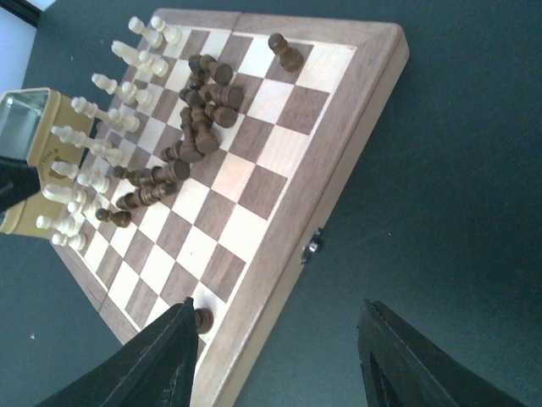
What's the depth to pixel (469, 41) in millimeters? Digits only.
196
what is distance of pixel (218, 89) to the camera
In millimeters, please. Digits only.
249
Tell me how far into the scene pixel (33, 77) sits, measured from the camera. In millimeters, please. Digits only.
609
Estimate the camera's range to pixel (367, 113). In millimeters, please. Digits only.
203
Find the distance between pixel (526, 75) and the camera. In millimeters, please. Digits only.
176
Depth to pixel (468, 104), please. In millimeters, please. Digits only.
188
